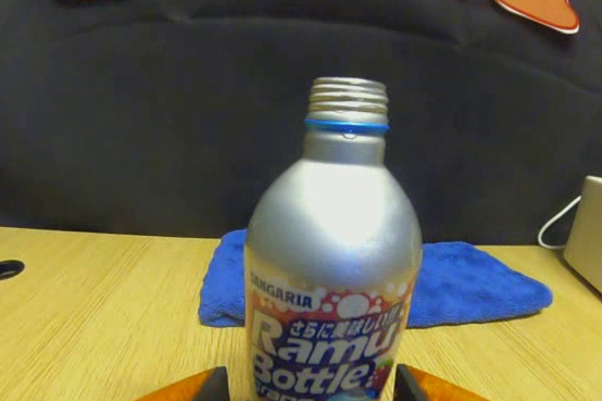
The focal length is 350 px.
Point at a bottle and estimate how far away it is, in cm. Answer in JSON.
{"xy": [331, 252], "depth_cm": 9.1}
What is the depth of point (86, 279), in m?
0.311
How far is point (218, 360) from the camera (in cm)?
23.1
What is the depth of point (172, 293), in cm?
30.9
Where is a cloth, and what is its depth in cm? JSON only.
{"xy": [472, 290], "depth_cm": 31.7}
